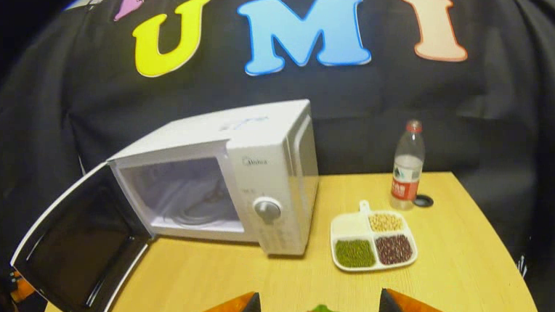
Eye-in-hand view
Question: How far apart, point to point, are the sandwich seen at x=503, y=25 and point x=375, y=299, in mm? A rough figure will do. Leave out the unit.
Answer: no sandwich in this image

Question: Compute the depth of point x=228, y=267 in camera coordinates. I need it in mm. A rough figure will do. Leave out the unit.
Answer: 398

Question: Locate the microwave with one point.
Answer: x=266, y=151

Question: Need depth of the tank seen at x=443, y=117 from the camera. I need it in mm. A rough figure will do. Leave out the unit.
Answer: not in this picture

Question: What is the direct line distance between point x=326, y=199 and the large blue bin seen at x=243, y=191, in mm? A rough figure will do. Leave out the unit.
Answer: large blue bin not found

